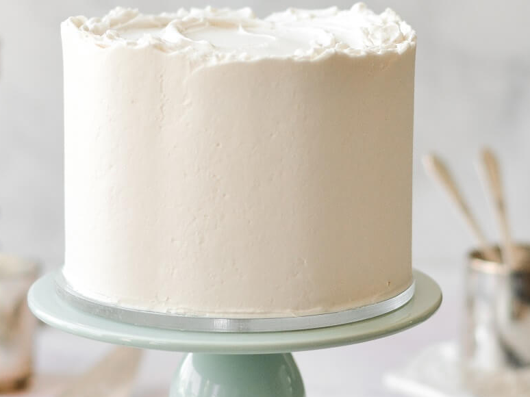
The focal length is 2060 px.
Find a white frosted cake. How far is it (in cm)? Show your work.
Location: (239, 160)
Endpoints: (66, 160), (409, 157)
Apparent size = sqrt((409 - 66)^2 + (160 - 157)^2) = 343 px
Physical size: about 14.4 cm
Depth = focal length * physical size / apparent size = 2060 * 14.4 / 343 = 86.5 cm
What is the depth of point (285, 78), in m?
0.853
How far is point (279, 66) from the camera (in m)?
0.852
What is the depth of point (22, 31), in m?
1.572
